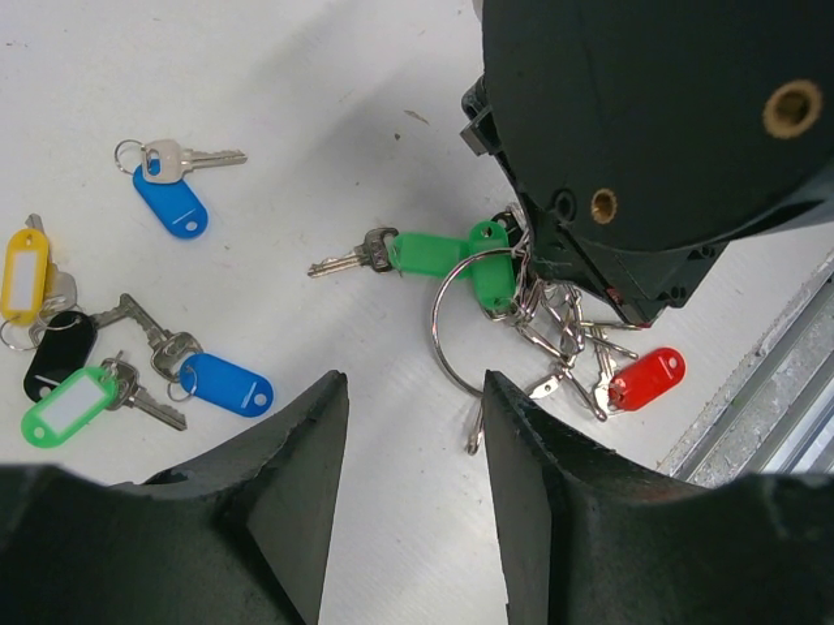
Does forward motion of 4 centimetres put the gripper's fingertips on the near side of the point level with the red-capped key? yep
Looking through the camera, how would the green tag at pixel <87, 391> have to move, left/right, up/down and forward/back, to end up at the red-capped key at pixel <641, 383>? Use cm. Roughly is fine. Positive means right and up and forward. +29, +0, +3
